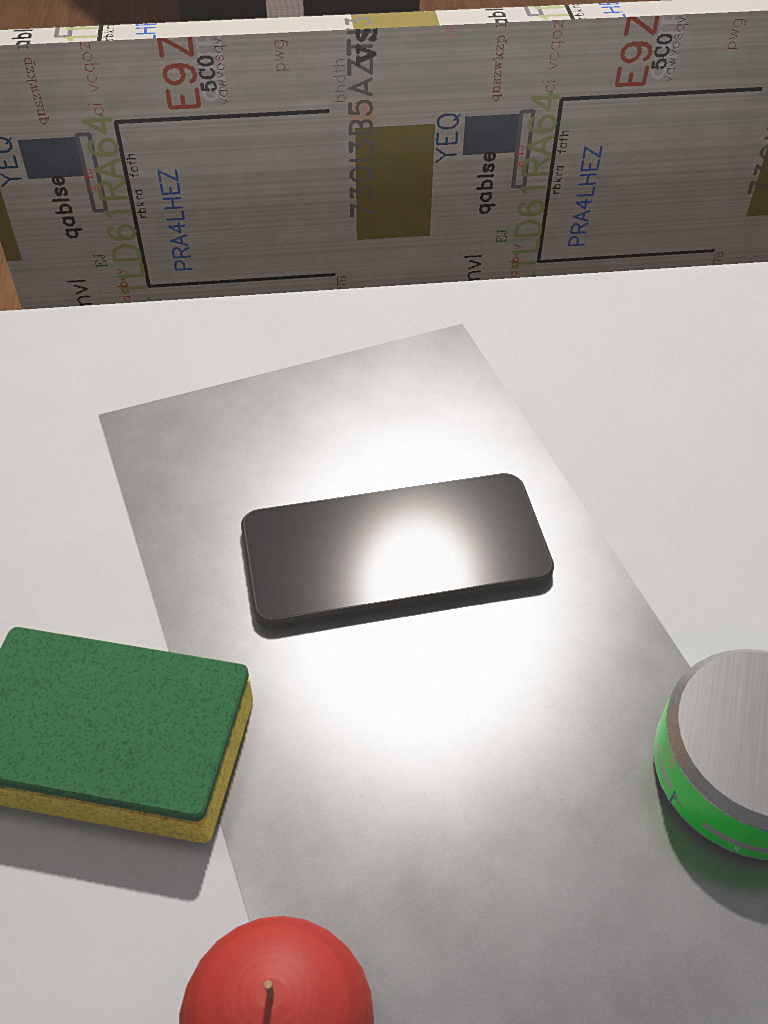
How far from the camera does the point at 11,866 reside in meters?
0.433

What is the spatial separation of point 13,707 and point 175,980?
0.430 feet

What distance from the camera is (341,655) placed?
49.9 cm

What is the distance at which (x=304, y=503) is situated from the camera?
0.549m

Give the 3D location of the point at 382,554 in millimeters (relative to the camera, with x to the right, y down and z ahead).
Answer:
(-1, 21, 527)

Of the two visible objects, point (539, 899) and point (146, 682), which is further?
point (146, 682)

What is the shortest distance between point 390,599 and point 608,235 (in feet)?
1.366

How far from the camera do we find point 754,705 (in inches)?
17.45

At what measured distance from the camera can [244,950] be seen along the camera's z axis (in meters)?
0.355

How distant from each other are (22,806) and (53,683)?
5.2cm

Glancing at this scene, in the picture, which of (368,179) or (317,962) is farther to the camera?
(368,179)

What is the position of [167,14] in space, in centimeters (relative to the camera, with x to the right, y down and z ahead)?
(-49.0, -112.6, 238.6)

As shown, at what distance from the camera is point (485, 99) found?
2.301ft

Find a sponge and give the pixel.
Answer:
(118, 732)

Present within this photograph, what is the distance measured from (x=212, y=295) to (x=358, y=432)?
264 millimetres

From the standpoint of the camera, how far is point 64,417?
0.601 meters

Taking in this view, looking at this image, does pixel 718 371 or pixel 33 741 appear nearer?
pixel 33 741

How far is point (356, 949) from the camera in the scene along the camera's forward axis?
41.2cm
